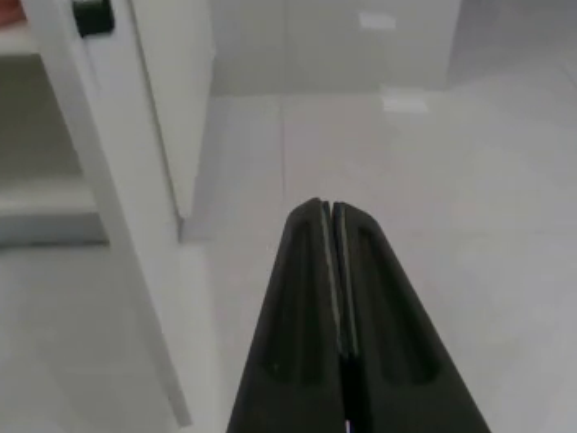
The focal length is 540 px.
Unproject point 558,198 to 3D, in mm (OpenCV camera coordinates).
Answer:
(512, -33, 1006)

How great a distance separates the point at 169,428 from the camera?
2.392 ft

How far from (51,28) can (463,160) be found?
922mm

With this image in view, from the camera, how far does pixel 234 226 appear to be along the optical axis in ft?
3.255

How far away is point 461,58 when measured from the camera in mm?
1366

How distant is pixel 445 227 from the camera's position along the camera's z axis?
0.966 m

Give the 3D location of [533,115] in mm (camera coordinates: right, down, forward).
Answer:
(545, -224, 1186)

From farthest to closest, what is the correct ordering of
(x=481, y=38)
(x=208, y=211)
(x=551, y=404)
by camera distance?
(x=481, y=38), (x=208, y=211), (x=551, y=404)

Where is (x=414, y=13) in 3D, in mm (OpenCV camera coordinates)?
(279, -447, 1191)

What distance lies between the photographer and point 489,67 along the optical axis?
133.1 centimetres

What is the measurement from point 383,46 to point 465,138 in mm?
292

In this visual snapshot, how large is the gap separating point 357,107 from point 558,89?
18.76 inches

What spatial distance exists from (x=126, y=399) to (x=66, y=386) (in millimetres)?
98

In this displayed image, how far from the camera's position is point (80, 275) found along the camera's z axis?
933mm

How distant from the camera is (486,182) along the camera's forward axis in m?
1.043

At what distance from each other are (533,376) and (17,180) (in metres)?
0.896

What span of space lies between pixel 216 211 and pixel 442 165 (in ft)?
1.516

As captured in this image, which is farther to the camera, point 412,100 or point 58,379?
point 412,100

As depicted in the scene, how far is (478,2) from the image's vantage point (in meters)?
1.578

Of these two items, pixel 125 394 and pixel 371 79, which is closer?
pixel 125 394

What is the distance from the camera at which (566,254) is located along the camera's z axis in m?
0.912

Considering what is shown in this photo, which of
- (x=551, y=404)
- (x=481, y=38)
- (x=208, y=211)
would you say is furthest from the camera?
(x=481, y=38)

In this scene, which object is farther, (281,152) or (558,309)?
(281,152)
